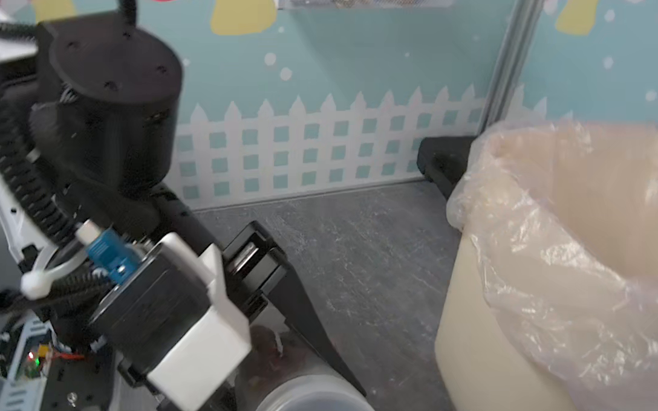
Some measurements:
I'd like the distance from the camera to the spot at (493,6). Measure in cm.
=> about 78.2cm
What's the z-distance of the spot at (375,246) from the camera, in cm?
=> about 67.0cm
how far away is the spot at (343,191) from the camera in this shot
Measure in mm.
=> about 815mm
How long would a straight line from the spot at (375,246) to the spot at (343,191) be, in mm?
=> about 177mm
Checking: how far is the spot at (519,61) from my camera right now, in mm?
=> about 831mm
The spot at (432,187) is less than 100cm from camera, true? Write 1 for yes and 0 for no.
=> 1
